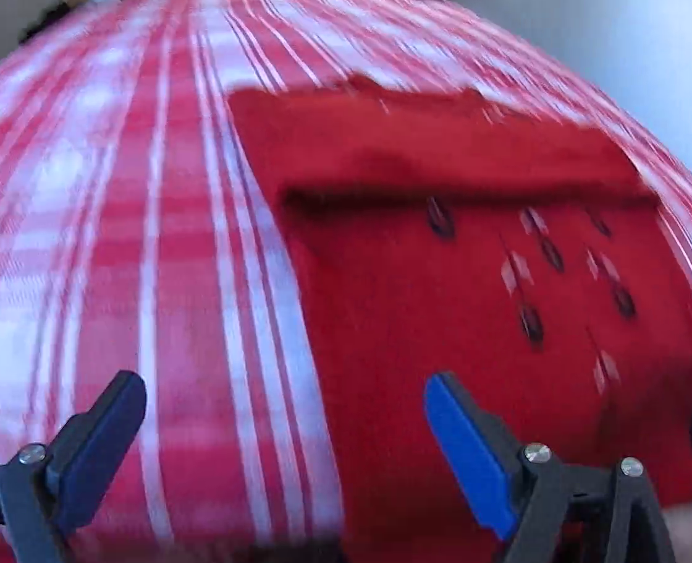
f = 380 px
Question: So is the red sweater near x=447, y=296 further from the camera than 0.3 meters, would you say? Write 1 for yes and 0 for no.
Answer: 0

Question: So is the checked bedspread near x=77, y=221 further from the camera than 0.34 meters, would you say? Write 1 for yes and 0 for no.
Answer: 0

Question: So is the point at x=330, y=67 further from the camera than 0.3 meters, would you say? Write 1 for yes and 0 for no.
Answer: 1

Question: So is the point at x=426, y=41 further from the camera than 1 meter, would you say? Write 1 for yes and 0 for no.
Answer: 0

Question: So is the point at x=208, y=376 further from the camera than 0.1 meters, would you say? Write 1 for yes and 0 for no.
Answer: 1

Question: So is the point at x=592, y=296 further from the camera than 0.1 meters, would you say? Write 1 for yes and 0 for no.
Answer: 1

